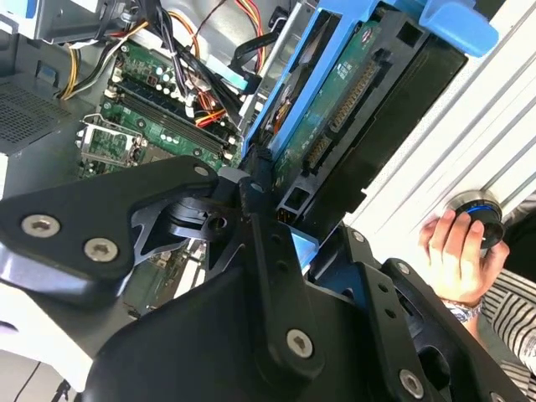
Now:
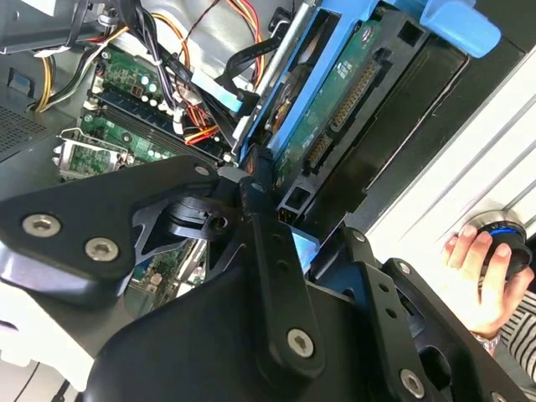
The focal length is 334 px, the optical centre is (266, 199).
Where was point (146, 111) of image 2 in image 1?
[160, 99]
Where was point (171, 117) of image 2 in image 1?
[182, 104]
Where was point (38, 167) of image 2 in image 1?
[61, 150]
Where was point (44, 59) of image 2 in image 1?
[72, 51]
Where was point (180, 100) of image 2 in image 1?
[192, 87]
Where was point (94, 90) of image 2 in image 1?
[114, 80]
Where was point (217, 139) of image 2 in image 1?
[223, 124]
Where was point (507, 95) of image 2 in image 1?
[480, 84]
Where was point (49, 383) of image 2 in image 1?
[56, 371]
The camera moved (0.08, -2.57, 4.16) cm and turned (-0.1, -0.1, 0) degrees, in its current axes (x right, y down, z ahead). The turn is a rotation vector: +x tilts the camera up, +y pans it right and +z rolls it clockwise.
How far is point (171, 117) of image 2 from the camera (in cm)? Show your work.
Same point in image 1: (182, 104)
Lens distortion: small
Without the rotation = (182, 104) rotated by (0.1, 0.1, 0) degrees = (183, 103)
Parallax in y = 103 - 117 = -14 px
Pixels from centre = 103 - 199 = -96 px
Depth = (focal length · move down - pixels from centre · move ahead) / parallax = (334 · (-2.57) - (-96) · 4.16) / (-14) = (-858.38 - (-399.36)) / (-14) = -459.02 / (-14) = 32.8 cm
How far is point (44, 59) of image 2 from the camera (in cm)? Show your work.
Same point in image 1: (72, 51)
Lens distortion: small
Without the rotation = (72, 51) rotated by (0.1, 0.1, 0) degrees = (73, 50)
Parallax in x = 73 - 44 = 29 px
Pixels from centre = 73 - 266 = -193 px
Depth = (focal length · move right - pixels from centre · move ahead) / parallax = (334 · 0.08 - (-193) · 4.16) / 29 = (26.72 - (-802.88)) / 29 = 829.6 / 29 = 28.6 cm
